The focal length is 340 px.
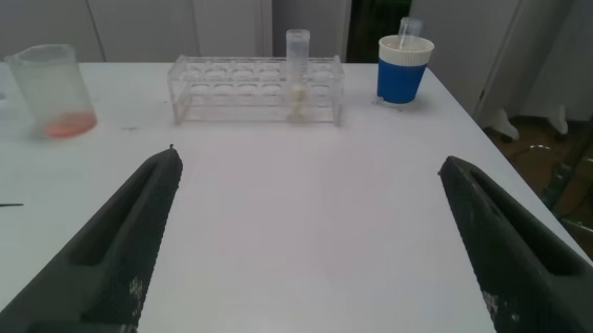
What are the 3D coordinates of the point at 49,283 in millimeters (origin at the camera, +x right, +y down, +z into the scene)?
(-53, 25, 70)

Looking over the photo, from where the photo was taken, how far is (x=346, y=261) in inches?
11.88

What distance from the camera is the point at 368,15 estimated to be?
2560mm

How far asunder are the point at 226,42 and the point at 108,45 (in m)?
0.519

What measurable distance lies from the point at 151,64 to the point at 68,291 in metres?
0.689

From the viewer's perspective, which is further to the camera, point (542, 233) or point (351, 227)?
point (351, 227)

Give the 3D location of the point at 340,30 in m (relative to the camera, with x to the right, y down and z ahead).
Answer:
(0.147, -0.461, 1.186)

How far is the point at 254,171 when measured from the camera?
1.313 ft

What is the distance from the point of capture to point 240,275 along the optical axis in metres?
0.286

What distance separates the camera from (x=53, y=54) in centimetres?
43.6

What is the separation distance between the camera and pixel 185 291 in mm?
272

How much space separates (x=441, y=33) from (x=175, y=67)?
1368 mm

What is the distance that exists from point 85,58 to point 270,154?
4.330 ft

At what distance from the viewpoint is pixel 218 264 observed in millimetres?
295

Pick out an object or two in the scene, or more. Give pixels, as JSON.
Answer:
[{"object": "beaker", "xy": [48, 89]}]

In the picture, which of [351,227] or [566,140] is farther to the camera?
[566,140]

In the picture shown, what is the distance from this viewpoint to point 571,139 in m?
1.744

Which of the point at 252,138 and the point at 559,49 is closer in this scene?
the point at 252,138
